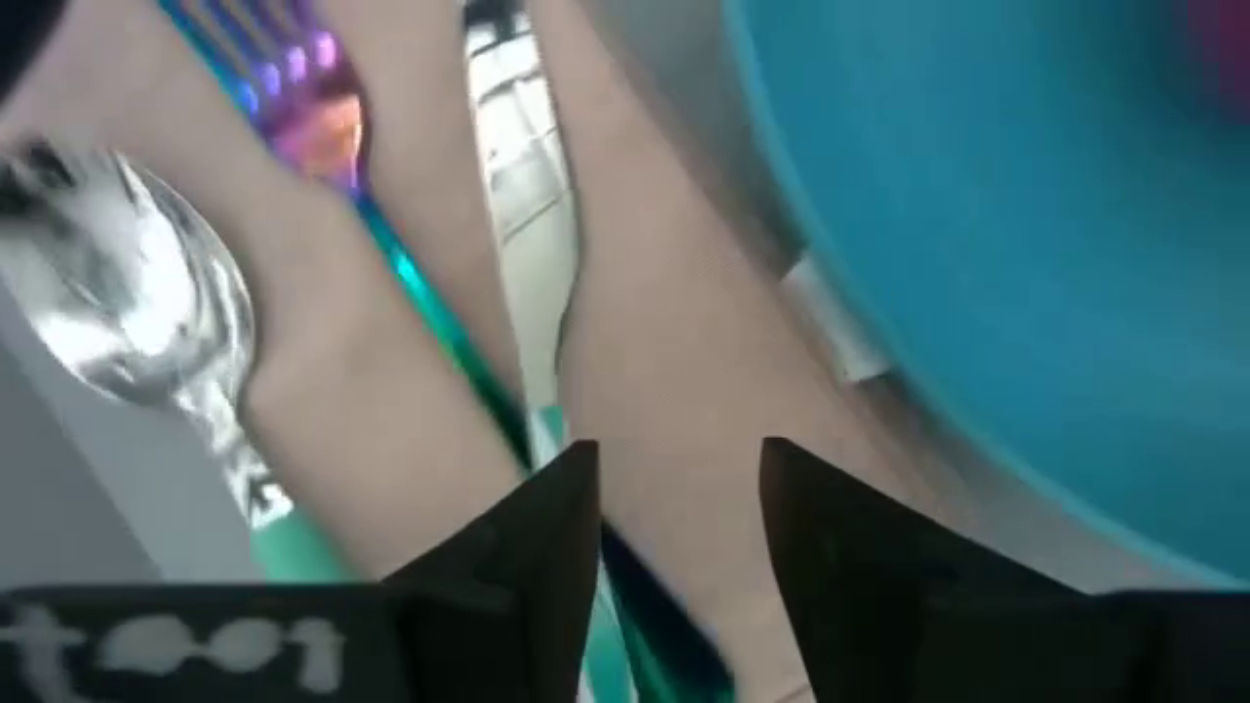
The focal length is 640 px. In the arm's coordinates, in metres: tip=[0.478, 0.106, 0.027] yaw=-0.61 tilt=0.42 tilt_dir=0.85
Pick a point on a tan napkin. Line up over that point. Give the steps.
Tan napkin: at (391, 391)
Going straight down, the gripper lands at: (674, 456)
Gap right in the picture: about -0.058 m
Gap up in the picture: about 0.013 m
Picture right, in the arm's axes = (cos(yaw), sin(yaw)) = (cos(-0.61), sin(-0.61)) = (0.820, -0.573)
Picture up, in the arm's axes = (-sin(yaw), cos(yaw)) = (0.573, 0.820)
Move = gap right * picture right + gap up * picture up = -0.058 * (0.820, -0.573) + 0.013 * (0.573, 0.820) = (-0.040, 0.044) m
Goal = tip + move = (0.478, 0.106) + (-0.040, 0.044) = (0.438, 0.150) m
Length of the move = sqrt((-0.040)^2 + 0.044^2) = 0.059 m
Lined up already (within 0.02 m)? 0.059 >= 0.02, so no
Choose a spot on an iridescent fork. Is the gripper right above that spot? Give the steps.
Iridescent fork: at (321, 118)
Going straight down, the gripper lands at: (674, 456)
Gap right in the picture: about -0.072 m
Gap up in the picture: about 0.068 m
Picture right, in the arm's axes = (cos(yaw), sin(yaw)) = (cos(-0.61), sin(-0.61)) = (0.820, -0.573)
Picture up, in the arm's axes = (-sin(yaw), cos(yaw)) = (0.573, 0.820)
Move = gap right * picture right + gap up * picture up = -0.072 * (0.820, -0.573) + 0.068 * (0.573, 0.820) = (-0.020, 0.097) m
Goal = tip + move = (0.478, 0.106) + (-0.020, 0.097) = (0.458, 0.203) m
Length of the move = sqrt((-0.020)^2 + 0.097^2) = 0.099 m
Lined up (within 0.02 m)? 0.099 >= 0.02, so no
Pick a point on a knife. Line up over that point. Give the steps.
Knife: at (528, 233)
Going straight down, the gripper lands at: (674, 456)
Gap right in the picture: about -0.030 m
Gap up in the picture: about 0.044 m
Picture right, in the arm's axes = (cos(yaw), sin(yaw)) = (cos(-0.61), sin(-0.61)) = (0.820, -0.573)
Picture up, in the arm's axes = (-sin(yaw), cos(yaw)) = (0.573, 0.820)
Move = gap right * picture right + gap up * picture up = -0.030 * (0.820, -0.573) + 0.044 * (0.573, 0.820) = (0.001, 0.053) m
Goal = tip + move = (0.478, 0.106) + (0.001, 0.053) = (0.479, 0.159) m
Length of the move = sqrt(0.001^2 + 0.053^2) = 0.053 m
Lined up already (within 0.02 m)? 0.053 >= 0.02, so no
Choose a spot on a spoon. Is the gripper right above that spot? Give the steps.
Spoon: at (135, 311)
Going straight down, the gripper lands at: (674, 456)
Gap right in the picture: about -0.108 m
Gap up in the picture: about 0.028 m
Picture right, in the arm's axes = (cos(yaw), sin(yaw)) = (cos(-0.61), sin(-0.61)) = (0.820, -0.573)
Picture up, in the arm's axes = (-sin(yaw), cos(yaw)) = (0.573, 0.820)
Move = gap right * picture right + gap up * picture up = -0.108 * (0.820, -0.573) + 0.028 * (0.573, 0.820) = (-0.073, 0.085) m
Goal = tip + move = (0.478, 0.106) + (-0.073, 0.085) = (0.405, 0.191) m
Length of the move = sqrt((-0.073)^2 + 0.085^2) = 0.112 m
Lined up (within 0.02 m)? 0.112 >= 0.02, so no
